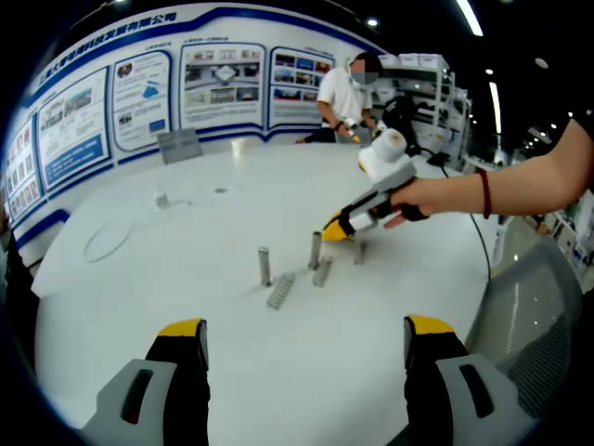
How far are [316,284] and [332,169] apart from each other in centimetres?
57.0

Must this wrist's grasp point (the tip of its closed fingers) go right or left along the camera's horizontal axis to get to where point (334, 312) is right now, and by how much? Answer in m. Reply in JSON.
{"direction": "right", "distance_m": 0.035}

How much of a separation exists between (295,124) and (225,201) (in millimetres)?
2278

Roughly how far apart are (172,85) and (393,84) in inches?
127.33

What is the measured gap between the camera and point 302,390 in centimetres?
13.7

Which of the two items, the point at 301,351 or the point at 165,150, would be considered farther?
the point at 165,150

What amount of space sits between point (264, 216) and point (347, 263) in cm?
19.7

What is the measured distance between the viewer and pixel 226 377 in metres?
0.14

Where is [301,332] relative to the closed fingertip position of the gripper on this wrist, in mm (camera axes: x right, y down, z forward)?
(-5, 55, 79)

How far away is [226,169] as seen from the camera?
0.69 metres

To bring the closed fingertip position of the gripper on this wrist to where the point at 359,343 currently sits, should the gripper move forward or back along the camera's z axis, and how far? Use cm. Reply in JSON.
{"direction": "forward", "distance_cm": 6.5}

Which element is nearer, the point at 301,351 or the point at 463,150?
the point at 301,351

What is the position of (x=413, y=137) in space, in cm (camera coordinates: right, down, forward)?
(137.0, -110.7, 196.4)

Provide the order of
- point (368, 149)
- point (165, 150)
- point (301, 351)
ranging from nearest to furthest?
point (301, 351)
point (368, 149)
point (165, 150)

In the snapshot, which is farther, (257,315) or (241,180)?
(241,180)

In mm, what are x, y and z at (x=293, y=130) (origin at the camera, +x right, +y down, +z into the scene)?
(-111, -1283, 2375)

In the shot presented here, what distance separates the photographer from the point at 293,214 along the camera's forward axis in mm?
414

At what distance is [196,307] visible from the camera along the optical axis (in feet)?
0.68

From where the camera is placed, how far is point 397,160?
0.23 m

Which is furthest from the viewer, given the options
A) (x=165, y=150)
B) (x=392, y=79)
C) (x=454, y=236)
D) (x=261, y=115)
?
(x=392, y=79)

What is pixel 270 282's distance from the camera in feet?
0.82

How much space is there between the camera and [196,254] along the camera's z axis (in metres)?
0.29

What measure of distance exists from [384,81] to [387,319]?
3449mm

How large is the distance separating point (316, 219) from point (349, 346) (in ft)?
0.86

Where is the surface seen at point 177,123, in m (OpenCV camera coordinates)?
(-1.294, -1.090, 1.535)

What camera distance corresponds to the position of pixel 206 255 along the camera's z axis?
0.954ft

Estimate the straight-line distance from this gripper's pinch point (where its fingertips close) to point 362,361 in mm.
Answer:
109
